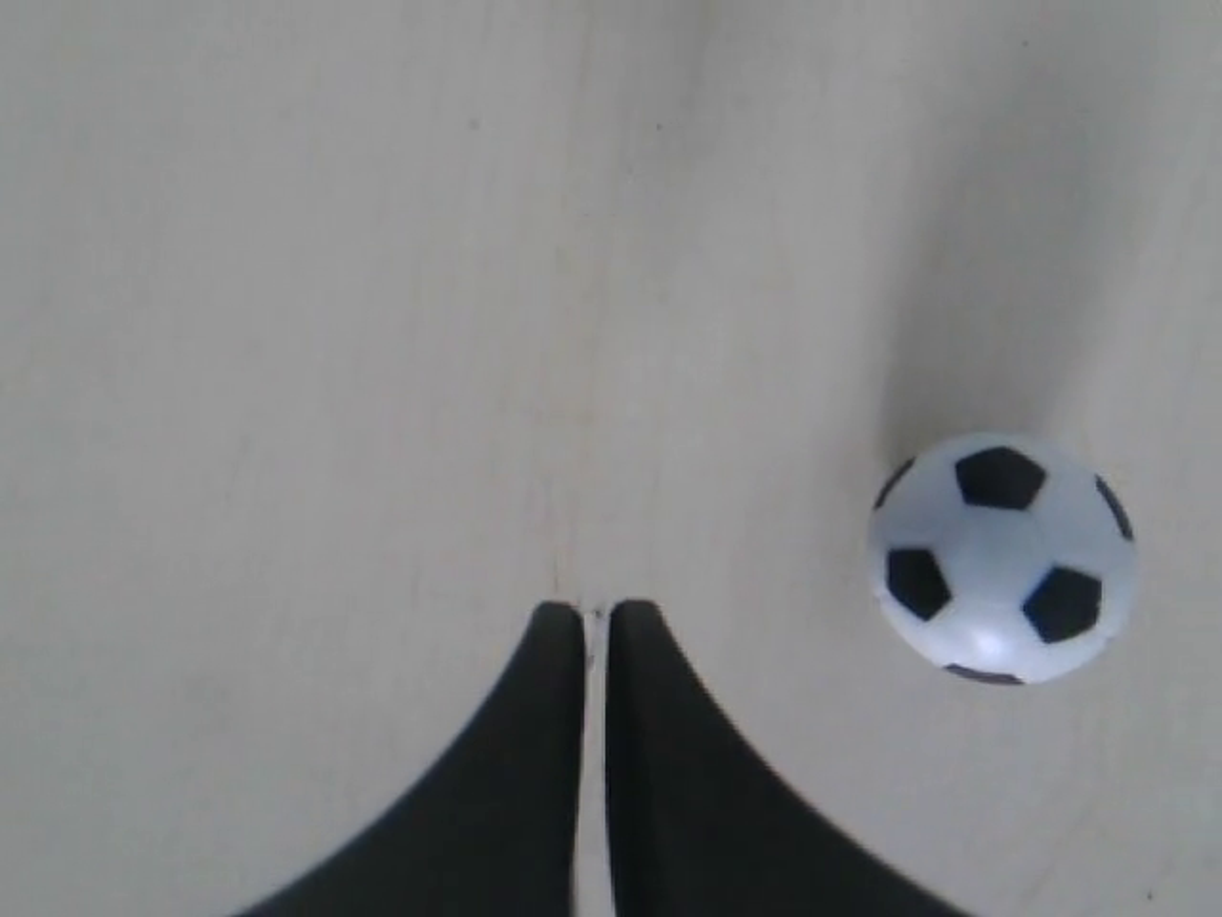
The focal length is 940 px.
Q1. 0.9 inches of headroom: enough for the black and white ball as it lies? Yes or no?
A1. No

